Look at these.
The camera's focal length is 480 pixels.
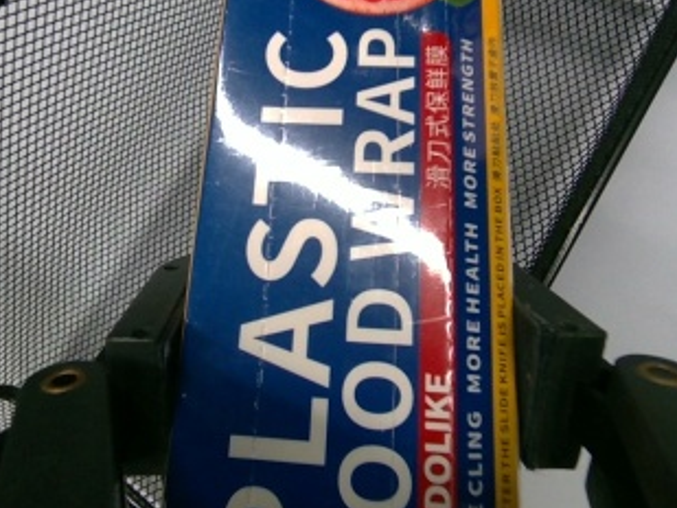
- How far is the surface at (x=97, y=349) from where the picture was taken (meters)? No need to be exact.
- 0.22 m or so.
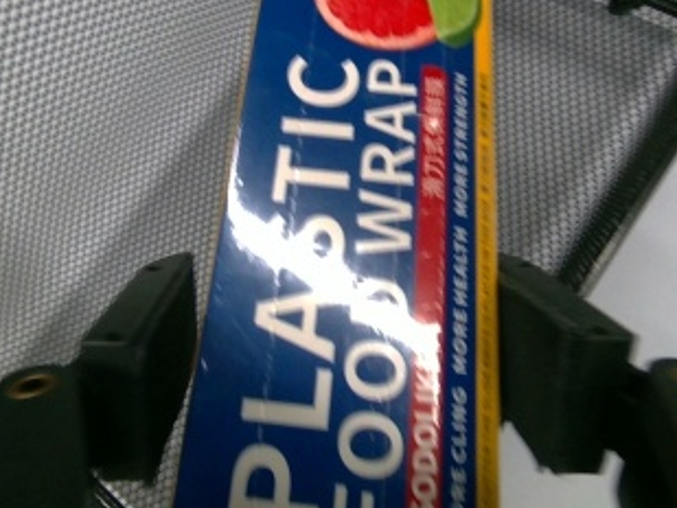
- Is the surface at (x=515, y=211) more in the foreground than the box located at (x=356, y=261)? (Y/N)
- N
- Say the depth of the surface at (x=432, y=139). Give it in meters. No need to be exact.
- About 0.10 m from the camera.
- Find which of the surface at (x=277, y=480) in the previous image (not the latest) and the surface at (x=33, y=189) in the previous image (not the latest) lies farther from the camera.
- The surface at (x=33, y=189) in the previous image (not the latest) is deeper.
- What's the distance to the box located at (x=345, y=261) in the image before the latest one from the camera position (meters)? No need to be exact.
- Looks like 0.08 m.
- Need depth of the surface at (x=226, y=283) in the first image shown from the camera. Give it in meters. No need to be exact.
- About 0.08 m from the camera.
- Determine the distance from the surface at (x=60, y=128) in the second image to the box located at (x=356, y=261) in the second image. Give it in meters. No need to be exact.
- Around 0.22 m, point to point.
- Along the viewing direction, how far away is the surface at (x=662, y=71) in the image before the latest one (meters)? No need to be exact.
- It's roughly 0.15 m from the lens.
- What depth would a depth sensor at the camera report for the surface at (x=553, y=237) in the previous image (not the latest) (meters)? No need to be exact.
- 0.15 m, roughly.
